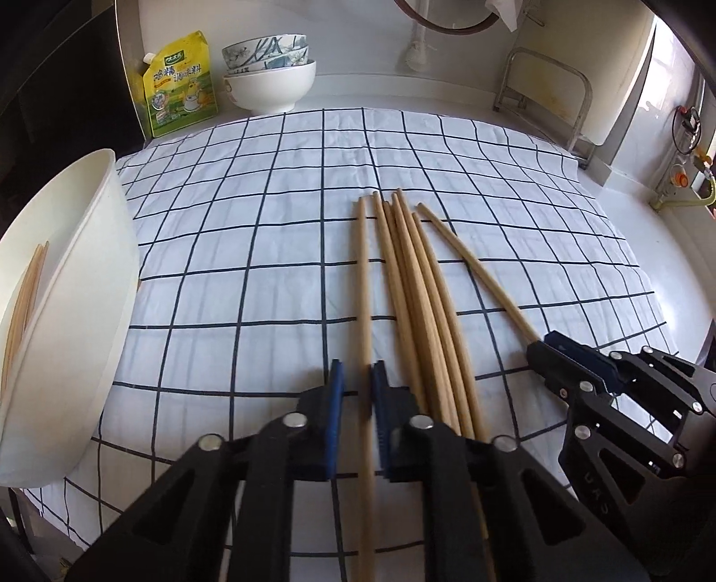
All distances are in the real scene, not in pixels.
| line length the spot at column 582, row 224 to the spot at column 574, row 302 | 12.6 cm |
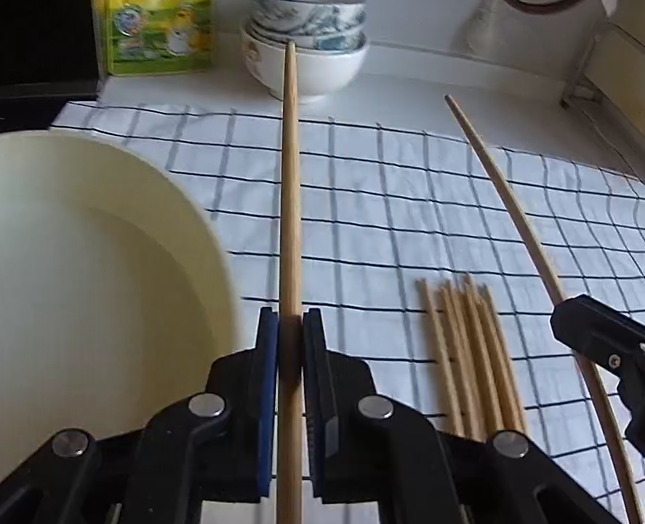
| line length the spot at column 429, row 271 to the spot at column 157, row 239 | 19.2 cm |
